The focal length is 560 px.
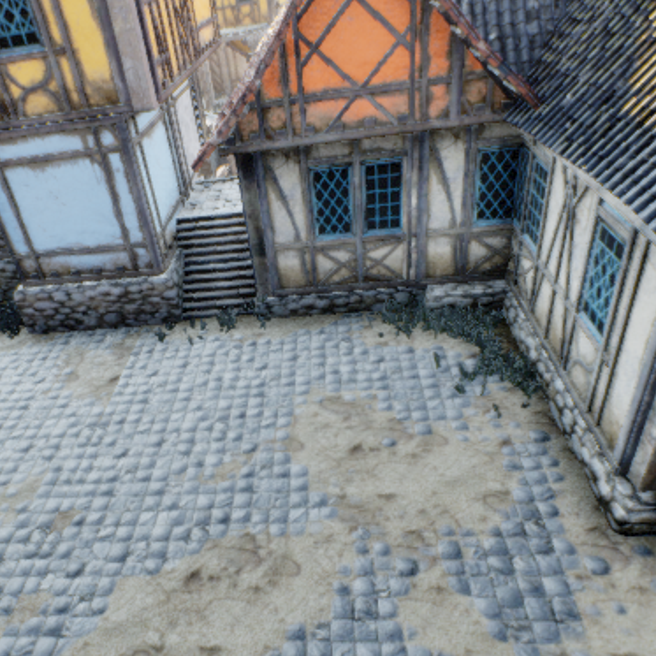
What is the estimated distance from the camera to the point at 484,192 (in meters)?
10.0

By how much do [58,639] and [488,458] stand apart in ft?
18.7

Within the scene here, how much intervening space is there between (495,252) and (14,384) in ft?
29.9

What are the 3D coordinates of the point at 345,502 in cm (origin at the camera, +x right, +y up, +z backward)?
(18, -225, -719)

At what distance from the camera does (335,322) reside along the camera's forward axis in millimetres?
10807

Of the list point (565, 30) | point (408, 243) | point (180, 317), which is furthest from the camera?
point (180, 317)

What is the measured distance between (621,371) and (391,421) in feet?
9.84

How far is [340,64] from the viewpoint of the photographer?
8.41 metres

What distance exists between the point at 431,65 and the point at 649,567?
689 cm

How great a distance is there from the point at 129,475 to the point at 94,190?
534 centimetres

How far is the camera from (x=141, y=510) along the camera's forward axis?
7.18 metres

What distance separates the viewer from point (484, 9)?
920 cm

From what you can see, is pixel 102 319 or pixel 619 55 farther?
pixel 102 319

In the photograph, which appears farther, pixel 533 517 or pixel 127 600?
pixel 533 517

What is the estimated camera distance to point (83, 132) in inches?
371

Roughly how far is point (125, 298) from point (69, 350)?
5.06ft

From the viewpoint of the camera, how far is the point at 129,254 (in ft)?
34.8

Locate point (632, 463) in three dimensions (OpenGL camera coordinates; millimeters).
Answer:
(3349, -1553, -6776)

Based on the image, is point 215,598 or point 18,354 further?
point 18,354

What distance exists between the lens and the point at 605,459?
710 centimetres

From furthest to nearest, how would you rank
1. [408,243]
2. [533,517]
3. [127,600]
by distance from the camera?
[408,243]
[533,517]
[127,600]

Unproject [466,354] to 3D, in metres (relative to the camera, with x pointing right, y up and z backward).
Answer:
(2.21, -0.47, -9.70)

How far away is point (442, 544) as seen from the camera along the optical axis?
6.63 metres
